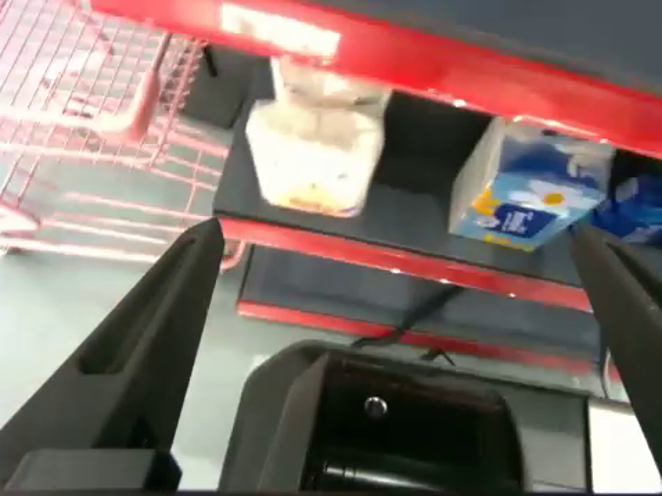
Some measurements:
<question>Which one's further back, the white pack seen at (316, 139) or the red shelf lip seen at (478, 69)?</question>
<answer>the white pack</answer>
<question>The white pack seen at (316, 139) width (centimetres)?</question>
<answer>15.8 cm</answer>
